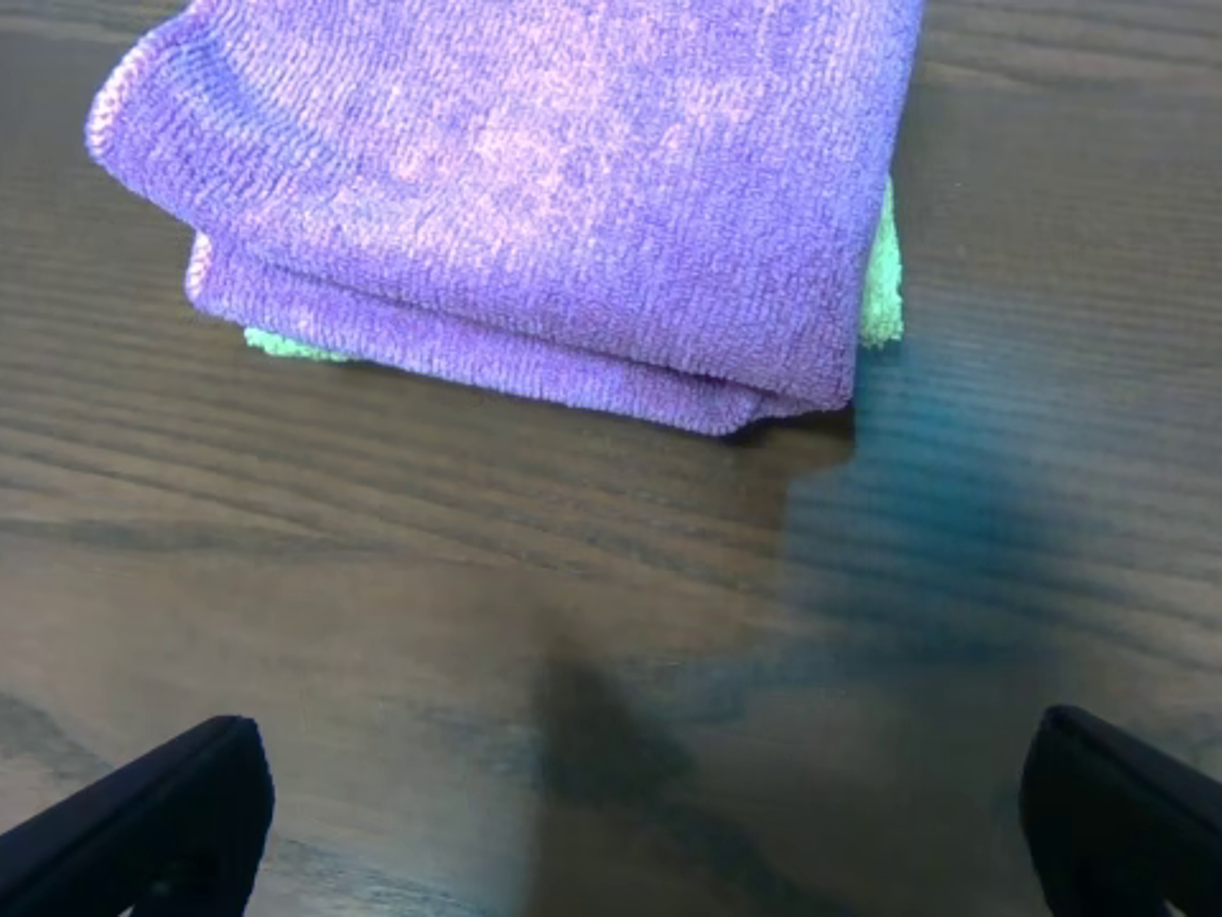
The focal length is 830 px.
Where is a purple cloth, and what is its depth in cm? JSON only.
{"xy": [530, 199], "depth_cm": 15.0}
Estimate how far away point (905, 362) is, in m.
0.211
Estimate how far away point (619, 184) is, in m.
0.149
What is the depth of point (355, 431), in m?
0.217
